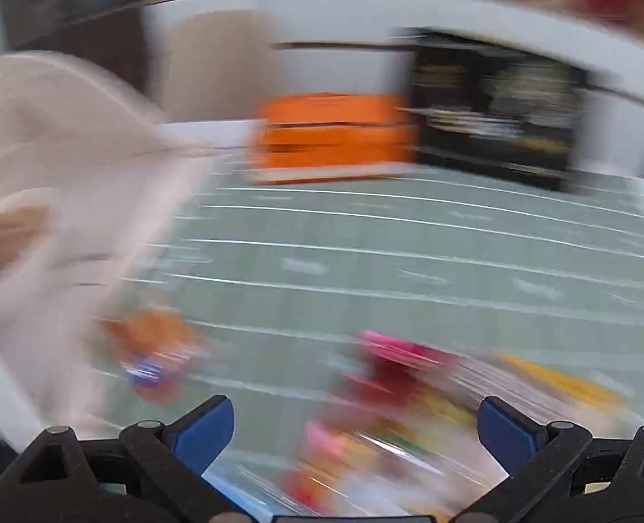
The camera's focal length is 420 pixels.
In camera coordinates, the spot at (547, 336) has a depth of 282 millimetres.
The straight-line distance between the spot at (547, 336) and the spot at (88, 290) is 387 millimetres.
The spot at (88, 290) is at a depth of 334 millimetres.
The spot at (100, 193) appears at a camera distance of 455 millimetres.
